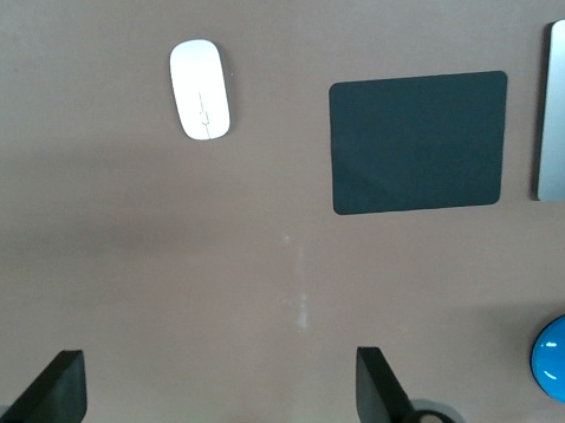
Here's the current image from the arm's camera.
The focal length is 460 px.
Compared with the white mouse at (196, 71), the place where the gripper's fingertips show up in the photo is lower.
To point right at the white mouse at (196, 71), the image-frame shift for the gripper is up.
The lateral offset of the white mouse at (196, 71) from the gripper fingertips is 2.1 in left.
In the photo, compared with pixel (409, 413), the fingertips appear higher.
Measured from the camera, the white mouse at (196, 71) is 20.2 in away.
